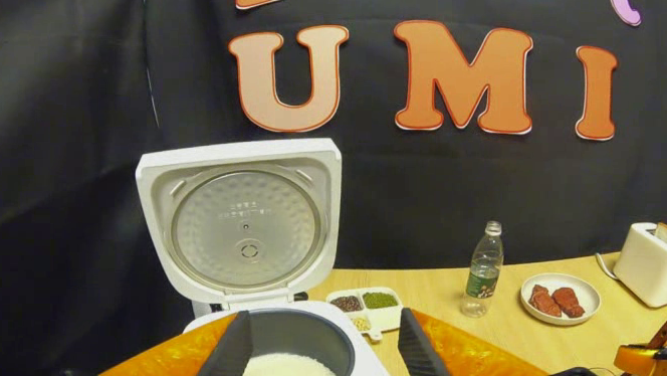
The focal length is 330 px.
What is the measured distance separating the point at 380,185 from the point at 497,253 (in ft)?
1.254

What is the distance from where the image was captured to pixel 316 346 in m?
0.418

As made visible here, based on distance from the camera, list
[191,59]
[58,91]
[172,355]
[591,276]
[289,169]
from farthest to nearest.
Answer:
[191,59]
[591,276]
[58,91]
[289,169]
[172,355]

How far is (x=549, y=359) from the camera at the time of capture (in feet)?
1.304

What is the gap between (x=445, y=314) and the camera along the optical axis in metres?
0.602

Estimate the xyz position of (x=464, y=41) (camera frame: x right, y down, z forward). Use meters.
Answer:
(0.329, -0.412, 0.674)

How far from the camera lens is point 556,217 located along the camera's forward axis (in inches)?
30.49

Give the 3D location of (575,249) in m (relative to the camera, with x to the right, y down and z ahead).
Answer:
(0.770, 0.223, 0.789)

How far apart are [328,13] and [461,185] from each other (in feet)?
2.008

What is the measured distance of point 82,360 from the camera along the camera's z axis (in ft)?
1.595

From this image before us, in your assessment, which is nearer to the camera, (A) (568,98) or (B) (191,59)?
(A) (568,98)

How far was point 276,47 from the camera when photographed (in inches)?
29.79

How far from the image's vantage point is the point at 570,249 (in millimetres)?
793

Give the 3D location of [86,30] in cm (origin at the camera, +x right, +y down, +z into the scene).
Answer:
(-61.3, -44.8, 52.6)

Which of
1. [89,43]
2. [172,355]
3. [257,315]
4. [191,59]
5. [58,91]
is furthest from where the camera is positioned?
[191,59]

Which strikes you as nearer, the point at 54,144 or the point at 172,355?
the point at 172,355

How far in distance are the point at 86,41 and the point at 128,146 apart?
1.161ft

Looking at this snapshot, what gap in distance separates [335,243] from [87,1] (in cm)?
89.4

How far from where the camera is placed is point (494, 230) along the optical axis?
1.763ft

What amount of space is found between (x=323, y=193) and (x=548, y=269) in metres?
0.734

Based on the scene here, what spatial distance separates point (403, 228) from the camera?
0.867 metres

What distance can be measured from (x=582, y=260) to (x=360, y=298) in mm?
688

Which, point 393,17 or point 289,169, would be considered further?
point 393,17
